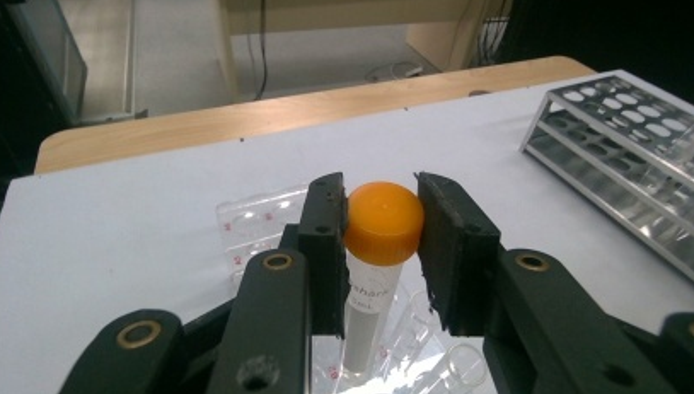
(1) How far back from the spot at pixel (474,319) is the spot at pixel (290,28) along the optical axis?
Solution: 1359 millimetres
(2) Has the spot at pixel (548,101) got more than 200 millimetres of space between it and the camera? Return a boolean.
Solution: true
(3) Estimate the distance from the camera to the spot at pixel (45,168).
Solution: 364 millimetres
